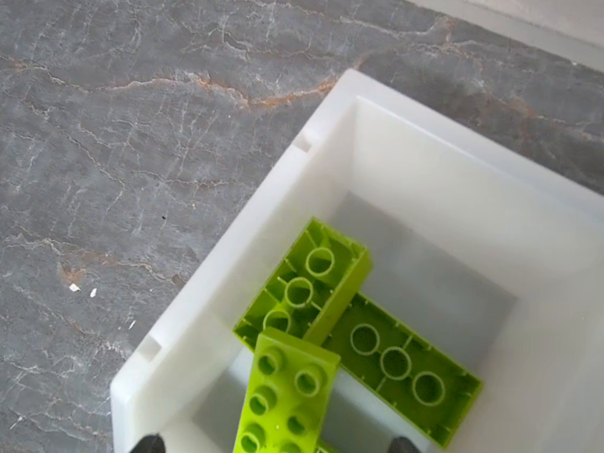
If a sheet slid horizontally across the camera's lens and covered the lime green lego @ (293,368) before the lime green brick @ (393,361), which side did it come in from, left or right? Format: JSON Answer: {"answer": "left"}
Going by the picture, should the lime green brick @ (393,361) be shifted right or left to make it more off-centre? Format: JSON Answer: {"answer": "right"}
